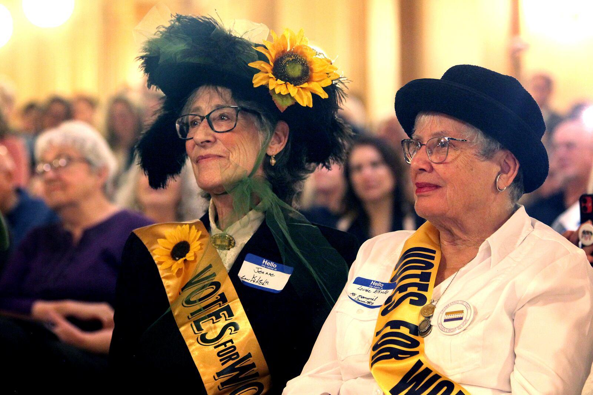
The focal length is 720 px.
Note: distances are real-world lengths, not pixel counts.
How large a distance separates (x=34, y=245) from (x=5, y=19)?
1021cm

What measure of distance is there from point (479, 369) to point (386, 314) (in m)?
0.36

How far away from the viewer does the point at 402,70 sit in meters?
9.05

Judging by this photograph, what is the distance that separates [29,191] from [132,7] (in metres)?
6.61

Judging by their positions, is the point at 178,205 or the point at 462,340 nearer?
the point at 462,340

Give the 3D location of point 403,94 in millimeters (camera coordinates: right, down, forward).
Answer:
(355, -342, 2393)

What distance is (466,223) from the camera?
227 centimetres

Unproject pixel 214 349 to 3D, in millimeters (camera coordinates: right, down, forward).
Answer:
(-290, 539, 2559)

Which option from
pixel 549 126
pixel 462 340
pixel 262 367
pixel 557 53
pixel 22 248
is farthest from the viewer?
pixel 557 53

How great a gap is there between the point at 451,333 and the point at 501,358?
0.50 feet

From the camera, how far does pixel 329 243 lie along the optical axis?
108 inches

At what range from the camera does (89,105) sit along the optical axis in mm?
9789

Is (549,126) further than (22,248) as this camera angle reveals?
Yes

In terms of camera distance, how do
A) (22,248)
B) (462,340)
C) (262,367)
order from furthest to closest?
(22,248) → (262,367) → (462,340)

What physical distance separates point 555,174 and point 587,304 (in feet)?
9.03

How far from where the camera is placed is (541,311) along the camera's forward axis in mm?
1952

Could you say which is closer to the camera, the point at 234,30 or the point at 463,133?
the point at 463,133

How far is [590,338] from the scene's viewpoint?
6.44ft

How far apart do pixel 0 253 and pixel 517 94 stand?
10.2 ft

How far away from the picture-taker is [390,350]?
2.15 metres

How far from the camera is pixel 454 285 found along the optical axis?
217cm

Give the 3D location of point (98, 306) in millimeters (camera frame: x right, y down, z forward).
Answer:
(-1056, 582, 3852)

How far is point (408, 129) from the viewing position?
252 cm
